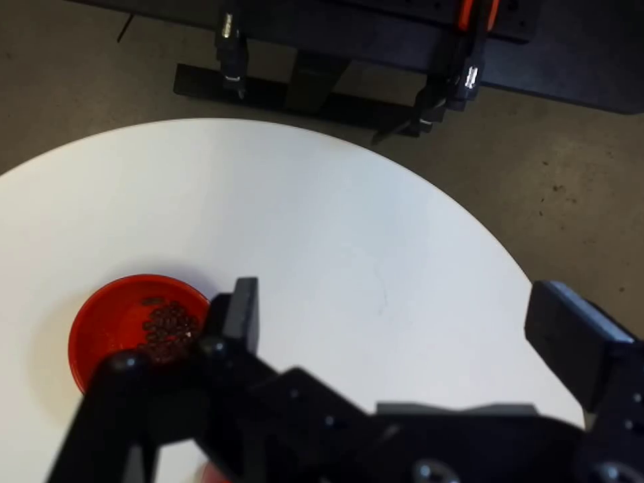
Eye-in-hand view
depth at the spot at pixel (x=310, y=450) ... 0.08 m
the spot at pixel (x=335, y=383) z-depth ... 0.58 m
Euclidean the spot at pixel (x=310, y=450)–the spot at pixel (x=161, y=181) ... 0.50 m
